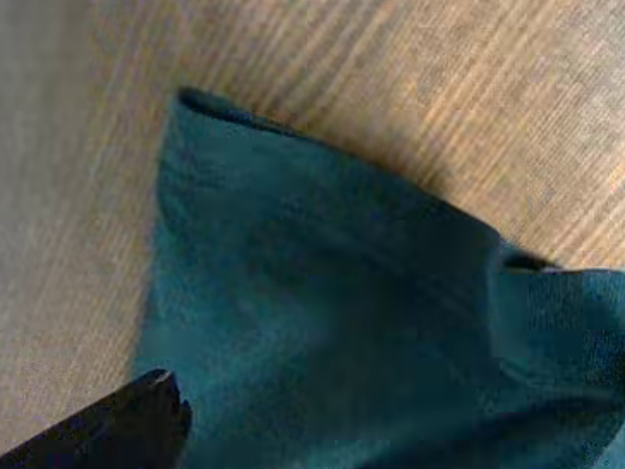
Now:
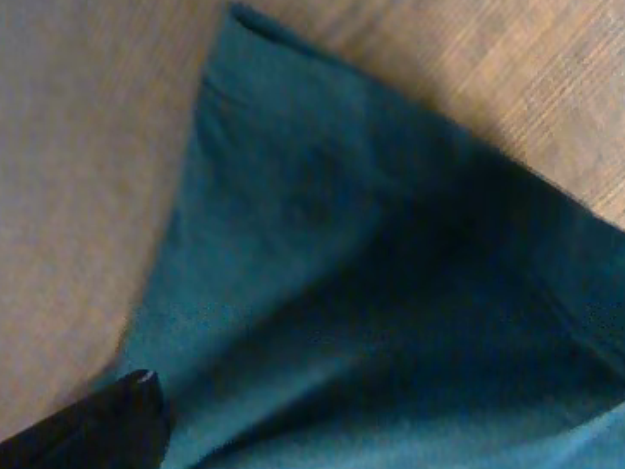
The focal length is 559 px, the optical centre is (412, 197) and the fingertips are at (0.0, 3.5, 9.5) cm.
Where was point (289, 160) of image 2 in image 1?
[249, 228]
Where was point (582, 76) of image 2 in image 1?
[523, 116]
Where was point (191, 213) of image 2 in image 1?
[166, 290]
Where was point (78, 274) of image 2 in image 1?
[68, 350]
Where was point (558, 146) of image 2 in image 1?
[512, 185]
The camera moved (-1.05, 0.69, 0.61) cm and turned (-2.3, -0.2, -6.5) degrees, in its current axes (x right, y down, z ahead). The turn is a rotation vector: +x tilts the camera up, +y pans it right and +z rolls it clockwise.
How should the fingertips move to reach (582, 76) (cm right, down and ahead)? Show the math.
In image 1: (523, 116)
Lens distortion: small
Corrected for the turn = (523, 116) rotated by (2.3, 0.2, 6.5) degrees = (536, 106)
Disparity in x = 536 - 582 = -46 px
Pixels from centre = 536 - 412 = 124 px
Depth = (focal length · move right - pixels from centre · move ahead) / disparity = (559 · (-1.05) - 124 · 0.61) / (-46) = (-586.95 - 75.64) / (-46) = -662.59 / (-46) = 14.4 cm
Right of the camera = (x - centre x) · depth / focal length = (582 - 412) · 14.4 / 559 = 4.4 cm
Down from the camera = (y - centre y) · depth / focal length = (76 - 197) · 14.4 / 559 = -3.1 cm
From the fingertips = (right, down, depth) - fingertips = (4.4, -3.1, 14.4) - (0.0, 3.5, 9.5) = (4.4, -6.6, 4.9) cm
Between the fingers? no
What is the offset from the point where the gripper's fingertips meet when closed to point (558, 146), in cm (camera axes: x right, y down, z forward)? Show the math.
In image 1: (512, 185)
Lens distortion: small
Corrected for the turn = (512, 185) rotated by (2.3, 0.2, 6.5) degrees = (516, 174)
Disparity in x = 516 - 558 = -42 px
Pixels from centre = 516 - 412 = 104 px
Depth = (focal length · move right - pixels from centre · move ahead) / disparity = (559 · (-1.05) - 104 · 0.61) / (-42) = (-586.95 - 63.44) / (-42) = -650.39 / (-42) = 15.5 cm
Right of the camera = (x - centre x) · depth / focal length = (558 - 412) · 15.5 / 559 = 4.0 cm
Down from the camera = (y - centre y) · depth / focal length = (146 - 197) · 15.5 / 559 = -1.4 cm
From the fingertips = (right, down, depth) - fingertips = (4.0, -1.4, 15.5) - (0.0, 3.5, 9.5) = (4.0, -4.9, 6.0) cm
Between the fingers? no
